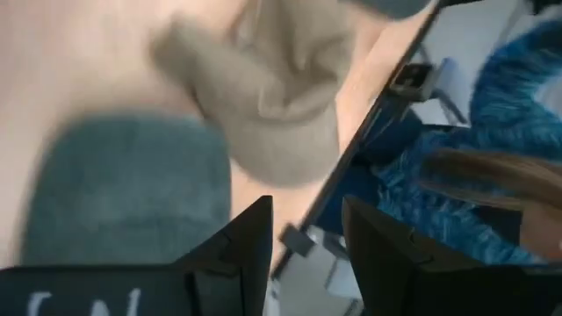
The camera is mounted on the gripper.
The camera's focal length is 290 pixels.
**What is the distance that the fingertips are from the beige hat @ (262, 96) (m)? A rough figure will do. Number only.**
0.15

